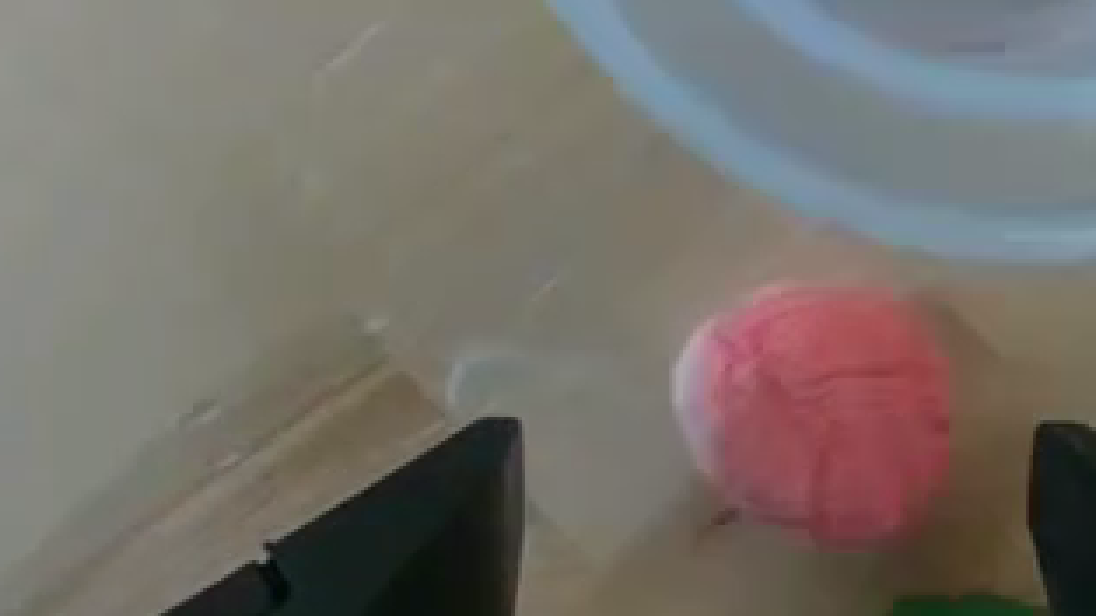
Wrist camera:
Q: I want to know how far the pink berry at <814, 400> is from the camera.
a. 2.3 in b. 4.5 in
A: b
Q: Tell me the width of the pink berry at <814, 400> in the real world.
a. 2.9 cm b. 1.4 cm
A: a
